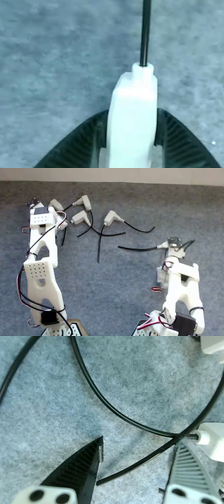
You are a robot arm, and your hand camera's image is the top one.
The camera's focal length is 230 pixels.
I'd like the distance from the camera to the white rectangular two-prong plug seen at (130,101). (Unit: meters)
Approximately 0.105 meters.
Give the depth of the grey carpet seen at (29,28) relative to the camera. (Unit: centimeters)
Approximately 12.0 centimeters.
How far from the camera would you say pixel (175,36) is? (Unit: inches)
Approximately 4.5 inches.
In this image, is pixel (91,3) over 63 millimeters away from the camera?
Yes.
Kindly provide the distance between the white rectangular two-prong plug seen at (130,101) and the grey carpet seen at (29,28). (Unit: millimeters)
Approximately 62 millimeters.
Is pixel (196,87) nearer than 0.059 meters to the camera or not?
No.
